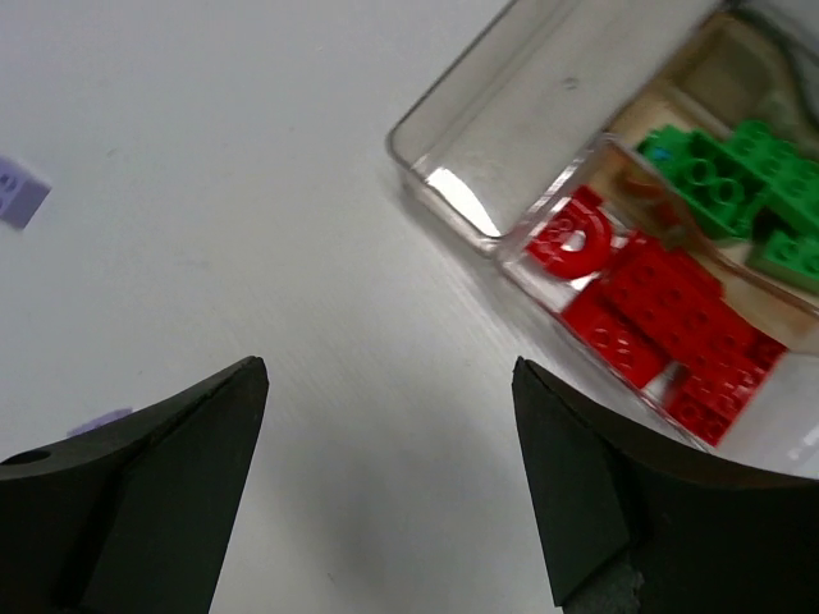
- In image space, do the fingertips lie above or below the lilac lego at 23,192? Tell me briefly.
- In the picture, the fingertips are below the lilac lego at 23,192.
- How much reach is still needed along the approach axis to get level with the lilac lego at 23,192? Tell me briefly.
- About 17.3 centimetres along the axis.
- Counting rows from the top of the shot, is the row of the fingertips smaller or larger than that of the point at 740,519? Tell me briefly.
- The row number is smaller for the fingertips.
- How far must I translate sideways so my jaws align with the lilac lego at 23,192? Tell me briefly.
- 23.8 centimetres to the left, more or less.
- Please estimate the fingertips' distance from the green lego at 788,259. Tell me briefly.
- My estimate: 23.7 centimetres.
